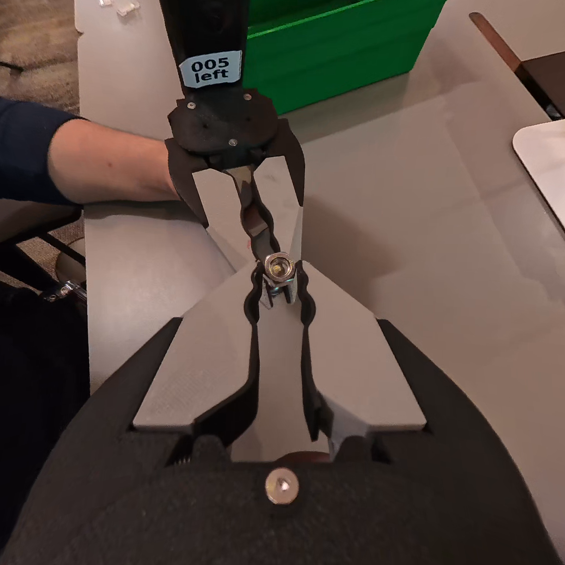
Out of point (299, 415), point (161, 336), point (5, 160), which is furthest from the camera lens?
point (5, 160)

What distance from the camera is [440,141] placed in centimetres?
35.6

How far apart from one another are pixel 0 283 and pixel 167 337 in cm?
40.3

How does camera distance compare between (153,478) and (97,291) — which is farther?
(97,291)

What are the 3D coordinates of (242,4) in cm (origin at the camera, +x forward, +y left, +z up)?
(14.9, 2.0, 14.0)

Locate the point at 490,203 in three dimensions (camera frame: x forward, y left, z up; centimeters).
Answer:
(32.1, -23.2, 8.7)

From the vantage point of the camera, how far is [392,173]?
1.118 feet

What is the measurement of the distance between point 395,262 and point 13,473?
1.392 ft

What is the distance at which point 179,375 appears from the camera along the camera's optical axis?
2.91 inches

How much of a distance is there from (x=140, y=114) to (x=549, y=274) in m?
0.522

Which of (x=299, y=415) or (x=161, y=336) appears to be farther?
(x=299, y=415)

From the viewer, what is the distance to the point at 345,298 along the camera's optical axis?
106 millimetres

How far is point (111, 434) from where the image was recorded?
0.060 m

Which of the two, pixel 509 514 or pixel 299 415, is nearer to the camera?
pixel 509 514

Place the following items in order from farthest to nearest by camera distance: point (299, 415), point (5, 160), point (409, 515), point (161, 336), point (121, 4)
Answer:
point (121, 4), point (5, 160), point (299, 415), point (161, 336), point (409, 515)

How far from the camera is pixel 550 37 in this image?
415 millimetres

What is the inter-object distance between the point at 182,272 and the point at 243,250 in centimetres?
15.3

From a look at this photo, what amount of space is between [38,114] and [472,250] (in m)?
0.471

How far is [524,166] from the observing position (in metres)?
0.337

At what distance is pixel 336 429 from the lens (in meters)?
0.068

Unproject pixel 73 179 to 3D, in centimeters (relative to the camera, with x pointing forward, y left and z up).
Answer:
(30.5, 22.3, 10.9)

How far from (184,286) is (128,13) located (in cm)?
49.8

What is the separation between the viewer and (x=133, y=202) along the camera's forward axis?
0.341 metres
